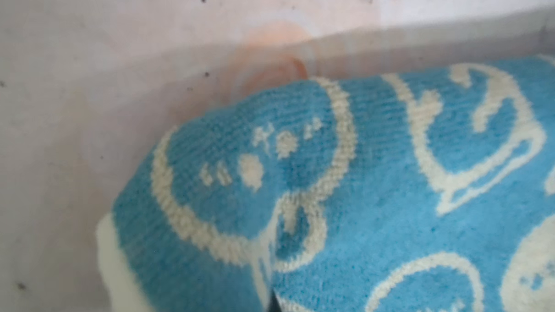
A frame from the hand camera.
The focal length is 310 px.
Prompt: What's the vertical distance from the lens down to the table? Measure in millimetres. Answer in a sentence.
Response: The lens's height over the table is 77 millimetres.

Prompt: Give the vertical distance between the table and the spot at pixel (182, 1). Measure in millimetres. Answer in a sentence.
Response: The spot at pixel (182, 1) is 0 millimetres above the table.

